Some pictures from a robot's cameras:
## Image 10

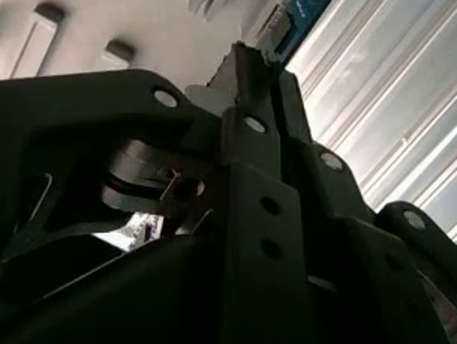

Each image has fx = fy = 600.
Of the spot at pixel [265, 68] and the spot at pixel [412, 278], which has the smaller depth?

The spot at pixel [412, 278] is the nearer one.

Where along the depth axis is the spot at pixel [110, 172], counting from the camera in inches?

Roughly 4.4 inches.

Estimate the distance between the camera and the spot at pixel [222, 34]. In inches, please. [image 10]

Roughly 14.0 inches from the viewpoint.

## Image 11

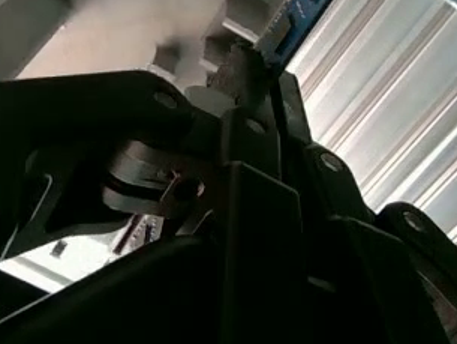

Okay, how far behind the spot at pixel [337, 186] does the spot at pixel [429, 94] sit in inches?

Around 10.2 inches, I think.

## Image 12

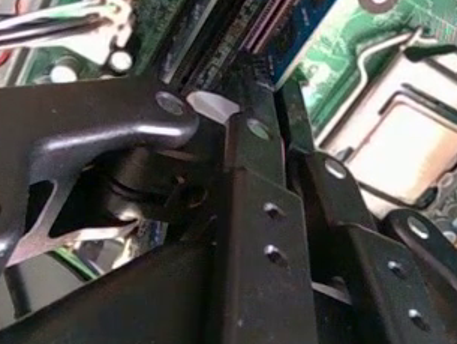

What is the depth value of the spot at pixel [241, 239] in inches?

Somewhere near 3.5 inches.

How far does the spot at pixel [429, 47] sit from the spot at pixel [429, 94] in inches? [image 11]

Approximately 1.3 inches.

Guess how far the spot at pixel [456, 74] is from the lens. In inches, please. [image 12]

Close to 7.1 inches.

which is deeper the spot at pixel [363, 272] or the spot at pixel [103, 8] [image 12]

The farther one is the spot at pixel [103, 8].

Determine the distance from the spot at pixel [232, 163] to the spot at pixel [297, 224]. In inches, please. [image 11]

Straight line: 0.6 inches.

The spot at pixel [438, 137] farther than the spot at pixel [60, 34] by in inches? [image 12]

It's 2.1 inches farther away.

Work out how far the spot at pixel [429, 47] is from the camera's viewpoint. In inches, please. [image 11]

Around 14.4 inches.

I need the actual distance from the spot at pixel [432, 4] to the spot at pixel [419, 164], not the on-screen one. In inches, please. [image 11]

~4.4 inches

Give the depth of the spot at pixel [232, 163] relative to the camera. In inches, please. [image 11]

Depth: 4.1 inches.

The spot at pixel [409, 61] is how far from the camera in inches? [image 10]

The depth is 14.6 inches.

